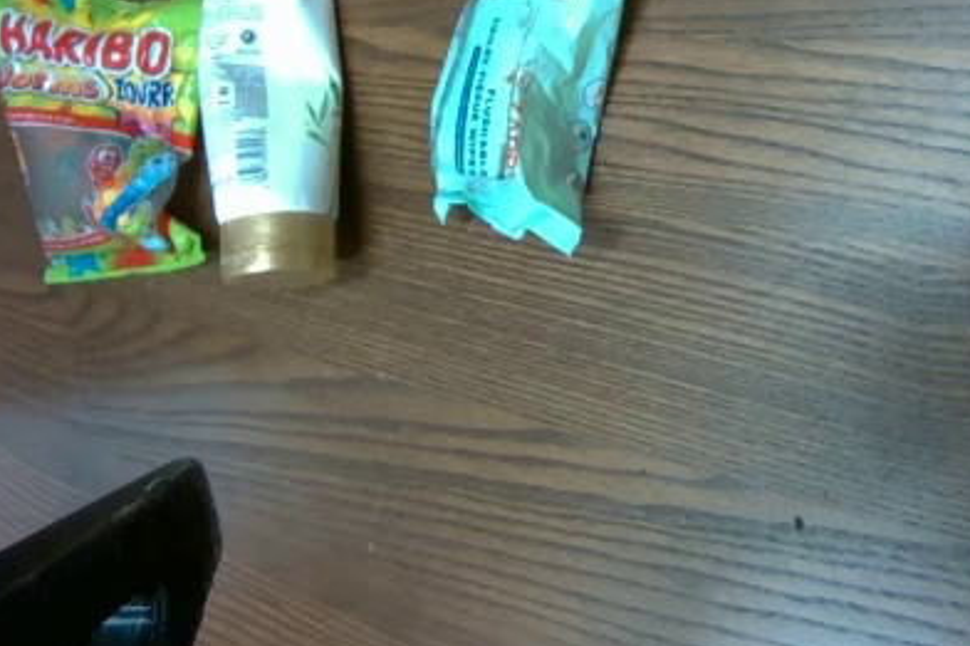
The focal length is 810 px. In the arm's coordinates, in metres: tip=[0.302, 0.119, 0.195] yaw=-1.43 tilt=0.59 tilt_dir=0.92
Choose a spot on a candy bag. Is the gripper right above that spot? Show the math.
Candy bag: at (92, 53)
Spot straight below the gripper: (852, 303)
Gap right in the image ≈ -0.383 m
Gap up in the image ≈ 0.110 m
Image right, in the arm's axes = (cos(yaw), sin(yaw)) = (cos(-1.43), sin(-1.43)) = (0.140, -0.990)
Image up, in the arm's axes = (-sin(yaw), cos(yaw)) = (0.990, 0.140)
Move = gap right × image right + gap up × image up = -0.383 × (0.140, -0.990) + 0.110 × (0.990, 0.140) = (0.055, 0.395) m
Goal = tip + move = (0.302, 0.119) + (0.055, 0.395) = (0.357, 0.514) m
Length of the move = √(0.055² + 0.395²) = 0.399 m
Lined up (within 0.02 m)? 0.399 ≥ 0.02, so no
